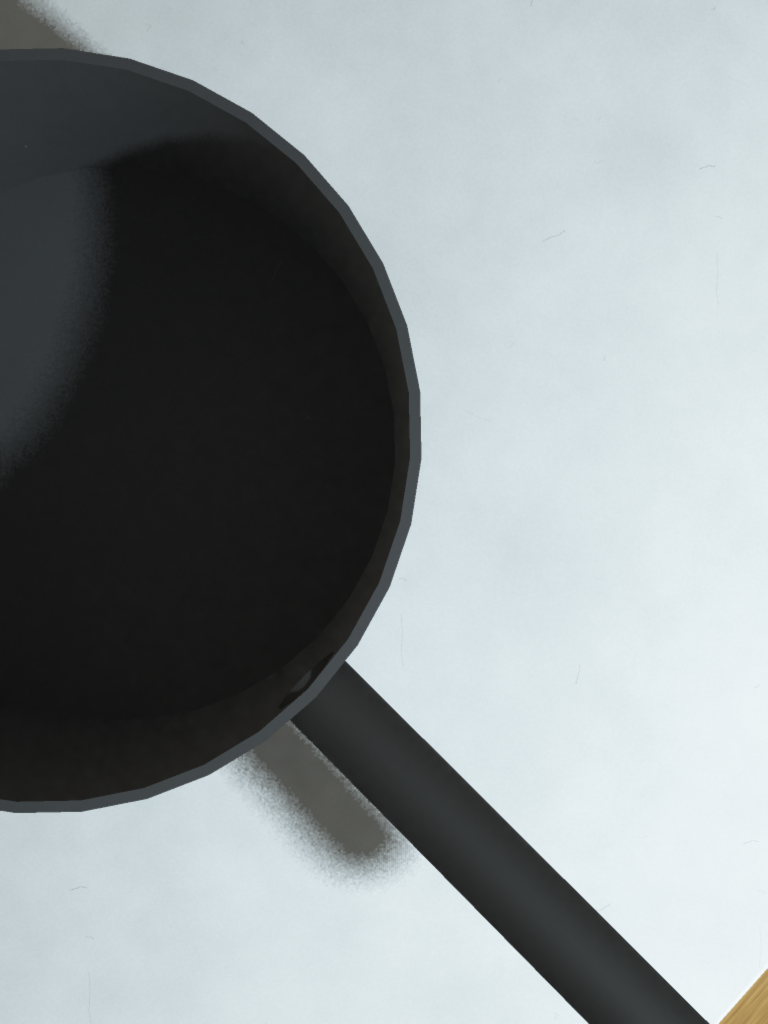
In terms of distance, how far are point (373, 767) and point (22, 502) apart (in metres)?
0.18

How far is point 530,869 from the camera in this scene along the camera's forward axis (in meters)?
0.36

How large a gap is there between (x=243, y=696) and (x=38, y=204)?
0.589 feet

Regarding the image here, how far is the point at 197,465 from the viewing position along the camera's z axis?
0.48 metres

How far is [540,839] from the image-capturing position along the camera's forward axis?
489mm

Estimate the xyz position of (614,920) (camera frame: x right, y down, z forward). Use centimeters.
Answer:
(7.9, 14.1, 48.9)

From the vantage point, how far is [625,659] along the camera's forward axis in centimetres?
48.8

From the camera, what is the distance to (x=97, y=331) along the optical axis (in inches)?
18.95

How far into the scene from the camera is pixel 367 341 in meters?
0.48

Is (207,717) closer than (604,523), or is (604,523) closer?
(207,717)

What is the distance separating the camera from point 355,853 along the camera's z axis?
489 mm

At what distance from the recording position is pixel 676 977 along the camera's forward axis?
0.49m

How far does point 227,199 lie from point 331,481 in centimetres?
10.2

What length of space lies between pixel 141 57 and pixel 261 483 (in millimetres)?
151

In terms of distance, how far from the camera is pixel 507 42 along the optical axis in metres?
0.48

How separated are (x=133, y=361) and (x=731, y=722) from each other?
9.39 inches

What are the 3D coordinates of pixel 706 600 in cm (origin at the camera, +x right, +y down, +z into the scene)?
(11.1, 3.0, 48.7)

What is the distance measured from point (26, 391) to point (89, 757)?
0.13 meters

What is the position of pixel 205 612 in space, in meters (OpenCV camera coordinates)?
(-0.061, 0.034, 0.483)
